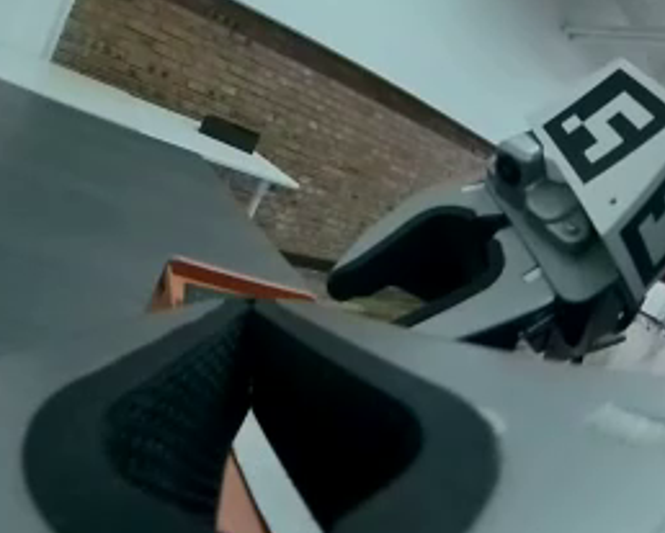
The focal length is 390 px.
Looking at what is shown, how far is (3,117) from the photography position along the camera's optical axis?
506mm

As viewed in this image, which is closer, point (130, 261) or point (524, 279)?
point (524, 279)

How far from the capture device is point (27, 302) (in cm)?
26.0

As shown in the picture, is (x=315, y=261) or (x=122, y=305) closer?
(x=122, y=305)

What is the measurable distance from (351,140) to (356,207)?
1.576ft

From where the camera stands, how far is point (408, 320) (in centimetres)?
19.6

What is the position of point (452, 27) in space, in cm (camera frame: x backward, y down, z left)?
(-219.8, -146.3, -84.7)

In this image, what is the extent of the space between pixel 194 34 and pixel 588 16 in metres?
3.42

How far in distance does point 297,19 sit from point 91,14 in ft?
3.40

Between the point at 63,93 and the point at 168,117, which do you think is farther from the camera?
the point at 168,117

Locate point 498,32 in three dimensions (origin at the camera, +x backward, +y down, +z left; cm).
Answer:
(-243.5, -156.5, -128.3)

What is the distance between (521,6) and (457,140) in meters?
1.16

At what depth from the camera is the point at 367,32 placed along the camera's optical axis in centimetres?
191.4

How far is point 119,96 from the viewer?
4.160 ft

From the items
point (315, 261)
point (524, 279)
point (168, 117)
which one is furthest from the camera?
point (315, 261)

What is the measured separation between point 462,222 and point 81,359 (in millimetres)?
202

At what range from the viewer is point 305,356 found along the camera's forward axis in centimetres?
9.2

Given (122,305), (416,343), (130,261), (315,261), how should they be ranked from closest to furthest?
1. (416,343)
2. (122,305)
3. (130,261)
4. (315,261)

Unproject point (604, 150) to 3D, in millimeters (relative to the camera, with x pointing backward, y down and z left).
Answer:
(-158, -41, -122)

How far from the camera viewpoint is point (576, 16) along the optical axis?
9.307ft

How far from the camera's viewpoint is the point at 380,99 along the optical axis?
2310mm

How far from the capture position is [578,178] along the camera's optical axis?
0.16 m

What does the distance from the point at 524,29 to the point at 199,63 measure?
2500 millimetres
